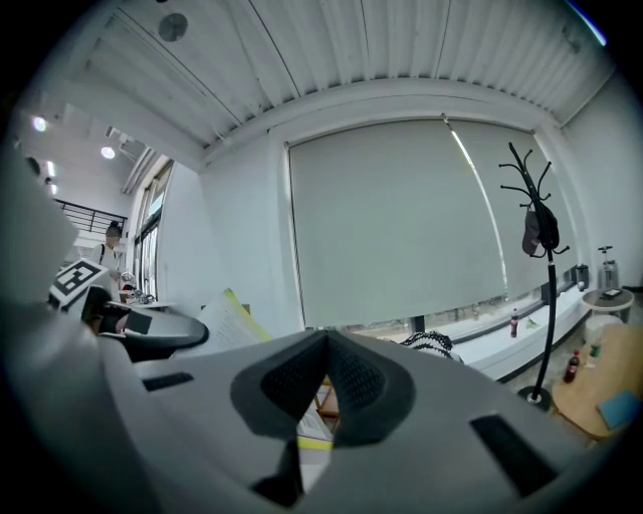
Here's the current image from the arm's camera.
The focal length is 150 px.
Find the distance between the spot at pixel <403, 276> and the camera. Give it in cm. Around 103.4 cm.
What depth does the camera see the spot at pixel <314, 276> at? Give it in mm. Around 1207 mm.
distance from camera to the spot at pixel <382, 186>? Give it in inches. Around 44.5 in.
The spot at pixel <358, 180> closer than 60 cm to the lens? No.
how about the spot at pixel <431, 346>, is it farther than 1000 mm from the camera No.
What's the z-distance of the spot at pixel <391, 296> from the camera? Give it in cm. Around 104.3 cm.
